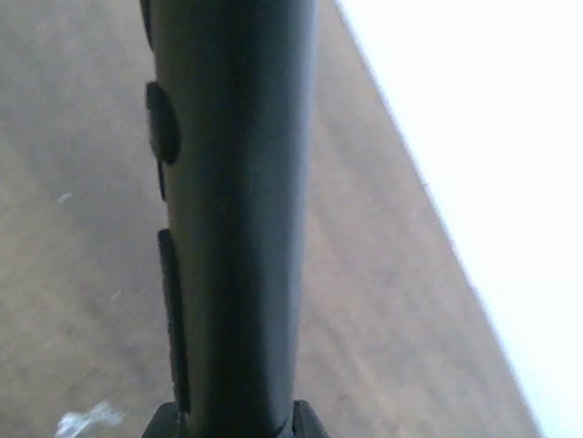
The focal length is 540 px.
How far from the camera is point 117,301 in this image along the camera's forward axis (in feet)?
0.58

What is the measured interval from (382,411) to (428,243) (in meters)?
0.14

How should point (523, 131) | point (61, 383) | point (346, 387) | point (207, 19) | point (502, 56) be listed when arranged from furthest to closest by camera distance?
point (523, 131) > point (502, 56) > point (346, 387) > point (61, 383) > point (207, 19)

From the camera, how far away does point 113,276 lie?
177 mm

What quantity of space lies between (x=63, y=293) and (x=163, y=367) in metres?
0.05

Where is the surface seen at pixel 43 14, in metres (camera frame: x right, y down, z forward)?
(-0.083, -0.069, 0.176)

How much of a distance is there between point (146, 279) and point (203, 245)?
14.4 centimetres

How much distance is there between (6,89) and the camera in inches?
6.29

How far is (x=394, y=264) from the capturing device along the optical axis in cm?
33.8

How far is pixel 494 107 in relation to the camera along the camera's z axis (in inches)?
15.42

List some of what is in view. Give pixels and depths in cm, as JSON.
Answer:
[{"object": "remote control", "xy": [228, 159], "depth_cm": 4.7}]

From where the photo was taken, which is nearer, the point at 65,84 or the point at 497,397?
the point at 65,84

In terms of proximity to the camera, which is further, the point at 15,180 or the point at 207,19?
the point at 15,180

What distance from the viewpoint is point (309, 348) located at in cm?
25.4

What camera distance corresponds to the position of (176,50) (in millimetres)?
45

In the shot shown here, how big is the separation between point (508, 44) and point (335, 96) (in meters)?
0.13

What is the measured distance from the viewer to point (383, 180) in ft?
1.15

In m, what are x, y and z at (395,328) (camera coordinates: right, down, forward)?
(0.062, 0.066, 0.323)
